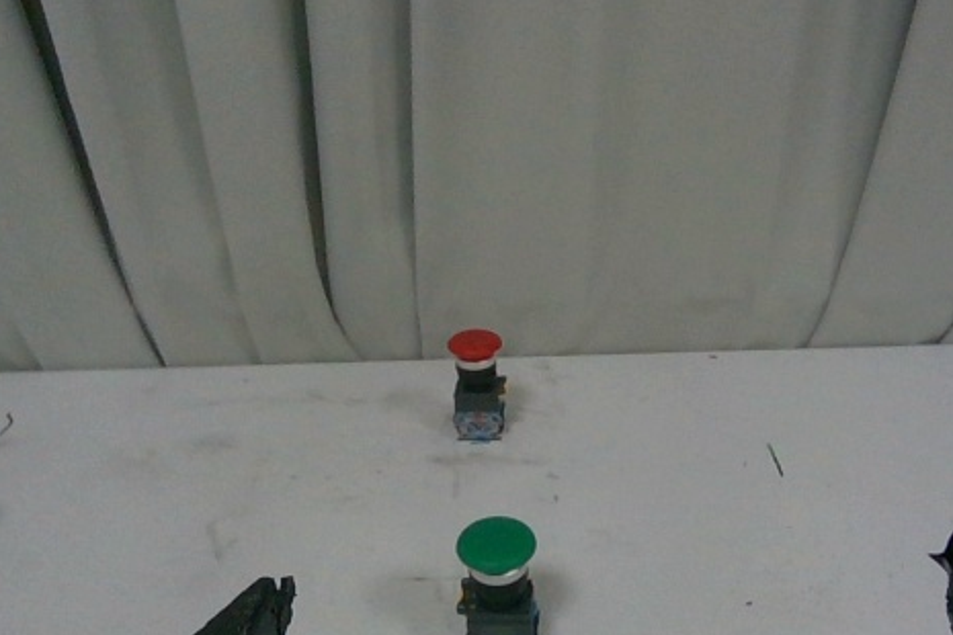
**Does the red-capped button seen at [470, 347] need to move down or up in the image so that it reaches the green button seen at [499, 543]?**
Down

**Do you think the green button seen at [499, 543] is too wide for the gripper fingers if they open to 2 centimeters? Write 1 for yes and 0 for no.**
1

**Moving the red-capped button seen at [470, 347] so it sits at the green button seen at [499, 543]: farther from the camera, or closer to the camera?**
Closer

